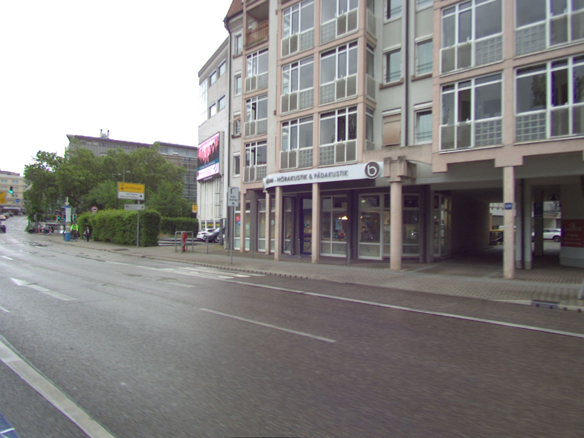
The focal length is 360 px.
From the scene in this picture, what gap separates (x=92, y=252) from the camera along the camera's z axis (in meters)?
26.7

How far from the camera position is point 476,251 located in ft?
77.2

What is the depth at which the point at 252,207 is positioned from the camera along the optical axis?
944 inches

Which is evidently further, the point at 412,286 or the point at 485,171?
the point at 485,171

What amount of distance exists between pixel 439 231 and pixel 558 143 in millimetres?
7988

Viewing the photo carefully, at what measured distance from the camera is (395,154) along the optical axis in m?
14.6

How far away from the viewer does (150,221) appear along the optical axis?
1054 inches

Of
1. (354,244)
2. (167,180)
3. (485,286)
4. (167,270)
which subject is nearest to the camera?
(485,286)

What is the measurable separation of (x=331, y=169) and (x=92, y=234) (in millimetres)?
29687

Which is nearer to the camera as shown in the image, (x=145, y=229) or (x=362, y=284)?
(x=362, y=284)

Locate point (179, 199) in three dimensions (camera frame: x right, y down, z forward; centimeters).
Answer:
(-2286, -394, 7212)

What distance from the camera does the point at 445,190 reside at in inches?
662

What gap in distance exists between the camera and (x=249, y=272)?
583 inches

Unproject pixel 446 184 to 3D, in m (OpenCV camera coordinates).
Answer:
(6.10, -1.33, 14.98)

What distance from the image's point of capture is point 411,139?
15.5 metres

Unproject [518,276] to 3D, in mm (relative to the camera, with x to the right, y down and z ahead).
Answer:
(7517, 1870, 12703)

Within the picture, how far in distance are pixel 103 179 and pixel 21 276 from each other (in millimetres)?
61268

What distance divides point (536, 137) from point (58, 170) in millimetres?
67232

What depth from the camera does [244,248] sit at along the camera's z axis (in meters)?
22.8

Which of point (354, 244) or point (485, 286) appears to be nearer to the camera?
point (485, 286)

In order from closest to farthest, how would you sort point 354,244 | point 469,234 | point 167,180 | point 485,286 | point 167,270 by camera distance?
point 485,286 < point 167,270 < point 354,244 < point 469,234 < point 167,180

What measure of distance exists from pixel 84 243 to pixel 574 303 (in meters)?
37.9

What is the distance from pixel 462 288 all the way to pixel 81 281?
1144 centimetres
